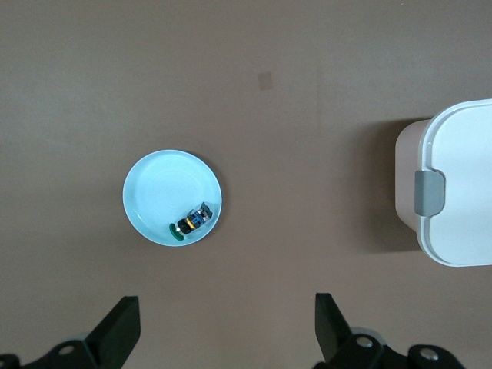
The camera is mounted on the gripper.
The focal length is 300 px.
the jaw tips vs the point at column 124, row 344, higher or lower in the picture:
higher
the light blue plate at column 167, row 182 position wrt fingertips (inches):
6 left, 1 up, 16 forward
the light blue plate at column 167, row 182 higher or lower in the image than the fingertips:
higher
